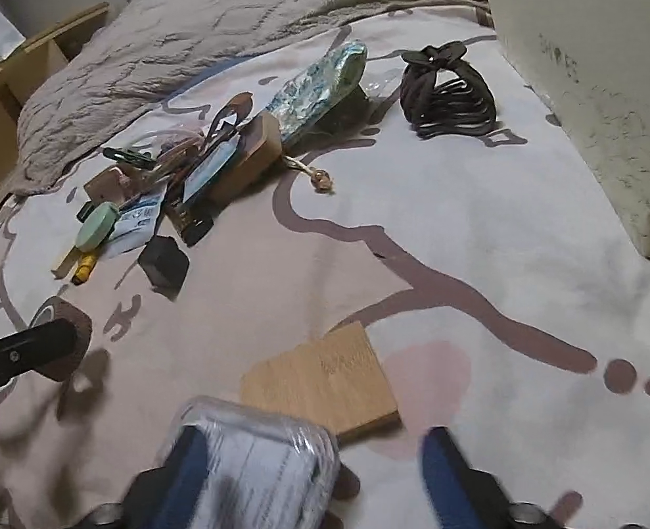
Q: Which lies at the greater depth: the point at (477, 206) or the point at (399, 1)? Answer in a sentence.
A: The point at (399, 1) is further.
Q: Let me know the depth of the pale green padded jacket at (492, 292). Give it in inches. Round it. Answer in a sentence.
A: This photo doesn't show any pale green padded jacket.
Q: The point at (382, 102) and the point at (52, 289): distance in inches? Round it. Tell me briefly.
A: About 13 inches apart.
Q: Can the camera see the wooden block right now? Reply YES or NO.
A: YES
